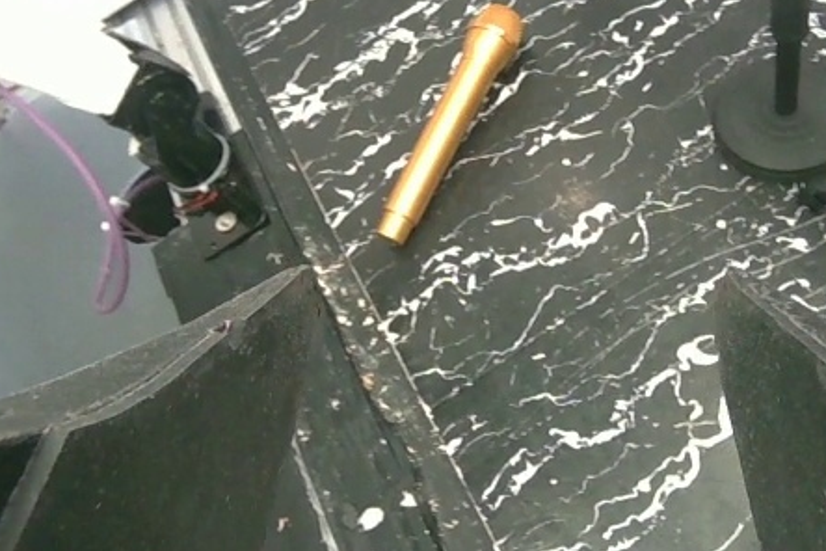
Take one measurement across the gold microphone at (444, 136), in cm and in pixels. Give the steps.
Physical span ≈ 23.1 cm
Opposite edges: (393, 240), (509, 7)
Span in pixels = √((509 − 393)² + (240 − 7)²) = 260 px
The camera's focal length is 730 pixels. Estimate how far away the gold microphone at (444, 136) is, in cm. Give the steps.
Depth = focal length × physical span ÷ span in pixels = 730 × 23.1 ÷ 260 = 64.9 cm
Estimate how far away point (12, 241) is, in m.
0.74
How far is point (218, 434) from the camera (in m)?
0.10
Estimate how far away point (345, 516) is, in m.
0.51
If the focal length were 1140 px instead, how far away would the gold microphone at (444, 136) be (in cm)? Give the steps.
Depth = focal length × physical span ÷ span in pixels = 1140 × 23.1 ÷ 260 = 101.3 cm
